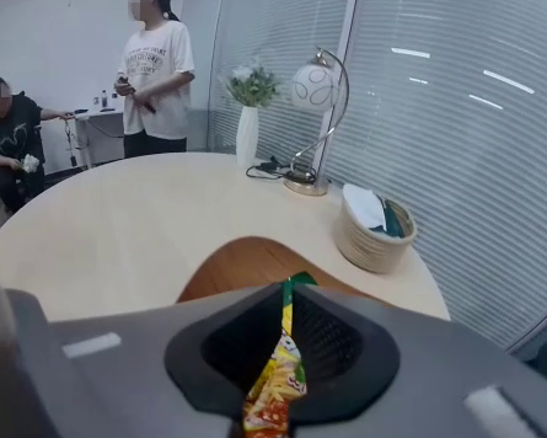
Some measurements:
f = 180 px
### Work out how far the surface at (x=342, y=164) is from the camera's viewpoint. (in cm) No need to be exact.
approximately 65cm

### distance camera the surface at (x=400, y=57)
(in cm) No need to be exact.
approximately 36cm

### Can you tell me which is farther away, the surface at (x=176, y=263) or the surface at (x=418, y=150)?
the surface at (x=418, y=150)

